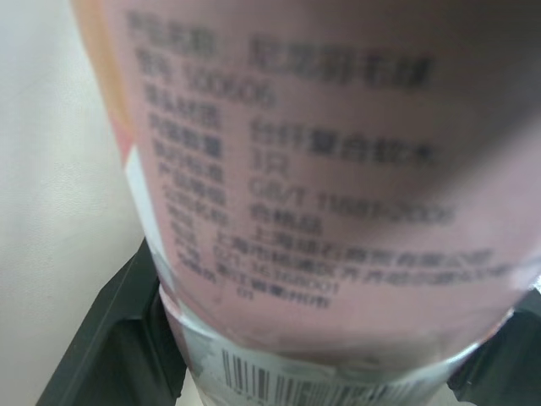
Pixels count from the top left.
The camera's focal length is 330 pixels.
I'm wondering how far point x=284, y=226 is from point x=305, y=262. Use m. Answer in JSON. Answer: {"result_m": 0.007}
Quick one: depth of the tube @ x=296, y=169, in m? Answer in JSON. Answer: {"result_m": 0.041}
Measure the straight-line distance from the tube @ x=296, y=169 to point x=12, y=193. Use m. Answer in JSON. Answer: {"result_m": 0.108}
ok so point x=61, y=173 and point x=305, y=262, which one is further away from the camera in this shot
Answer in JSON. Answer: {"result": "point x=61, y=173"}
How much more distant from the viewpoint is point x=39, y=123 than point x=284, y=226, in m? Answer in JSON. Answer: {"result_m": 0.070}
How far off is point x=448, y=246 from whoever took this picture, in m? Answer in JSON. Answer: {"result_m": 0.044}
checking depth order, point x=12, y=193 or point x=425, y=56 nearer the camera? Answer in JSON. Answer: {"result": "point x=425, y=56"}
